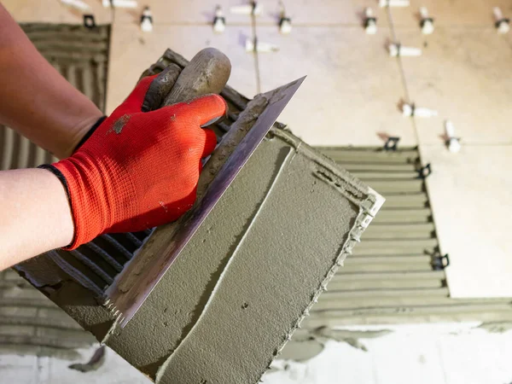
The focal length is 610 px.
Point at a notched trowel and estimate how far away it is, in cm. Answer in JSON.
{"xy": [189, 224], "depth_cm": 52.5}
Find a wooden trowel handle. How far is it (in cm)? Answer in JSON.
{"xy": [200, 77], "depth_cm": 56.3}
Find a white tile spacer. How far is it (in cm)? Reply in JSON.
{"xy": [417, 111], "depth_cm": 89.4}
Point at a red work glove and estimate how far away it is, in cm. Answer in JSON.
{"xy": [139, 165], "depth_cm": 51.2}
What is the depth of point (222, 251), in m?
0.567
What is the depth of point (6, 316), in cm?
73.7
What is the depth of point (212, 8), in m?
0.950
